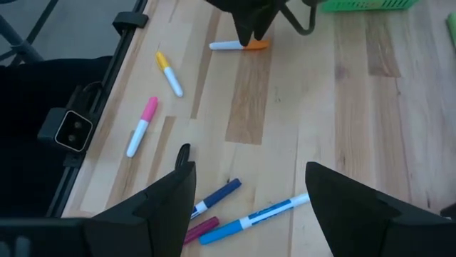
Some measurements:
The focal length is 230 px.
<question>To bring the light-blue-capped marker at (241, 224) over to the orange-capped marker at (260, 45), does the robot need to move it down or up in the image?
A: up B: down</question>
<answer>A</answer>
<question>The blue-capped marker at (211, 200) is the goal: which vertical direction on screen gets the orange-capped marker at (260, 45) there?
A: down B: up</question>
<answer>A</answer>
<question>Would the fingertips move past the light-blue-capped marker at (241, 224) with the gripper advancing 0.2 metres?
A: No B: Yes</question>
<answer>B</answer>
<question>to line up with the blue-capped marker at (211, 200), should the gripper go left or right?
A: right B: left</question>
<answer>B</answer>
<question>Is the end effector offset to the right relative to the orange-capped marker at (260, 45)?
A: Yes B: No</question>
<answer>B</answer>
